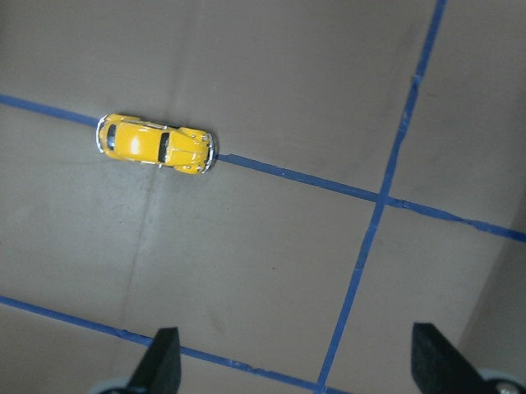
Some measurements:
would 20 cm of forward travel leave the gripper short of the blue tape grid @ (x=380, y=199)
yes
would 10 cm of forward travel leave the gripper short of the car @ (x=125, y=137)
yes
What's the left-right and up-down distance between where the gripper is pointing and the blue tape grid @ (x=380, y=199)?
Jog 11.6 cm to the right and 2.6 cm up.
How big is the sideways gap from the hand to the car @ (x=125, y=137), and which way?
15.4 cm to the left, approximately.
wrist view, how much up or down to line the jaws with the car @ (x=125, y=137)?
Around 9.2 cm up, I think.
